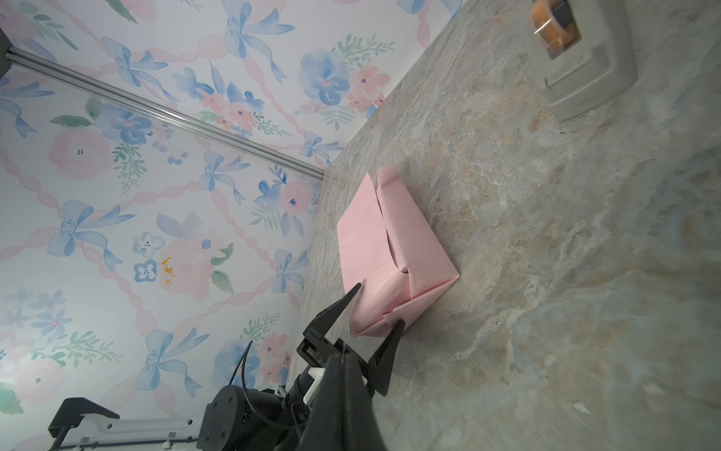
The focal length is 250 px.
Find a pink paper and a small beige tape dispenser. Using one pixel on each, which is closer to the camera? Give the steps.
Pink paper: at (394, 257), depth: about 28.3 cm
Small beige tape dispenser: at (576, 36), depth: about 21.1 cm
Depths: 21.1 < 28.3
Closer: small beige tape dispenser
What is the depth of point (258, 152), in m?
0.95
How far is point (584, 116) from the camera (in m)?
0.22
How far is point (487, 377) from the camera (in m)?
0.24
